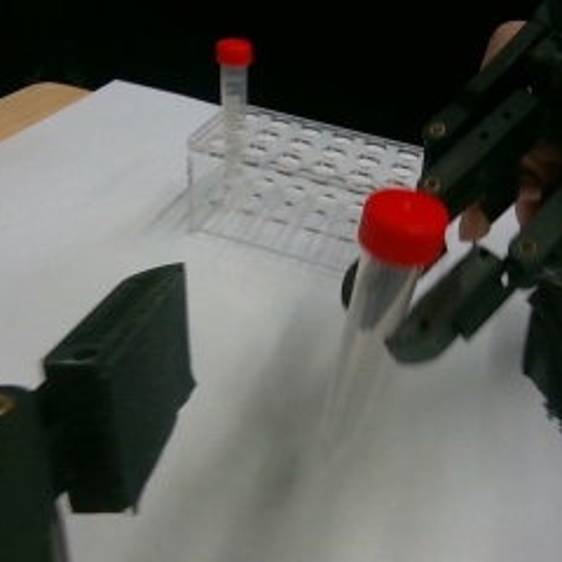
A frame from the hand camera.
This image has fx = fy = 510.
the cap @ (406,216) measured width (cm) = 2
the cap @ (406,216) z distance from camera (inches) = 5
